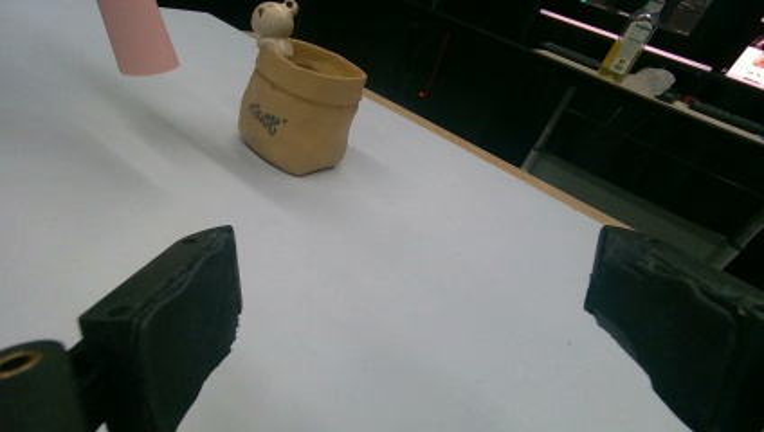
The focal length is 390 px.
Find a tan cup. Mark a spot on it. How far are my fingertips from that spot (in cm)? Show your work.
Where the fingertips would meet: at (412, 238), depth ≈ 11.2 cm
Tan cup: at (303, 92), depth ≈ 25.3 cm
Forward = object depth - fingertip depth = 25.3 - 11.2 = 14.1 cm
Right of the fingertips ≈ -5.9 cm
Down from the fingertips ≈ -8.6 cm
Total distance = sqrt(forward^2 + right^2 + down^2) = sqrt(14.1^2 + (-5.9)^2 + (-8.6)^2) = 17.5 cm
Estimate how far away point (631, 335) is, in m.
0.076
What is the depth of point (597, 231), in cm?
38.1
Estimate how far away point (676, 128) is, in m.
0.960
